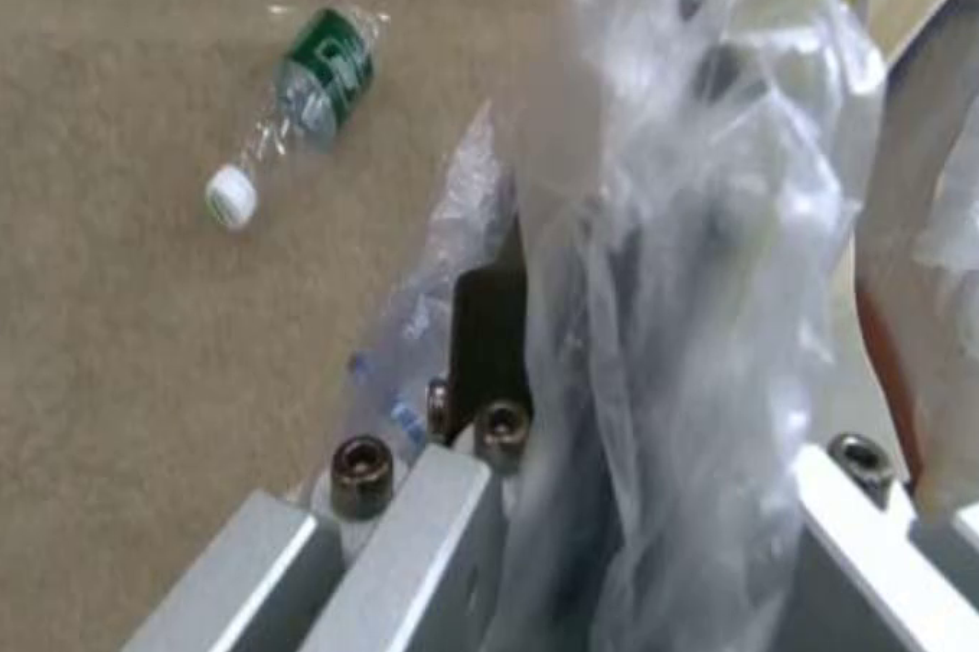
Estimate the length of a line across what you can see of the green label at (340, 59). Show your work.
True size ≈ 4.5 cm
Endpoints: (316, 78), (365, 42)
Size in pixels = √((365 − 316)² + (78 − 42)²) = 61 px
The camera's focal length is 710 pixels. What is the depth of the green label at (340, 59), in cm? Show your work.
Depth = focal length × true size / size in pixels = 710 × 4.5 / 61 = 52.4 cm
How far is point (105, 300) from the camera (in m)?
0.445
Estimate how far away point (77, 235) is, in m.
0.450
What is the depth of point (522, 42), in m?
0.649
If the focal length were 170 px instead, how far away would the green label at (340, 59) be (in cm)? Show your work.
Depth = focal length × true size / size in pixels = 170 × 4.5 / 61 = 12.5 cm
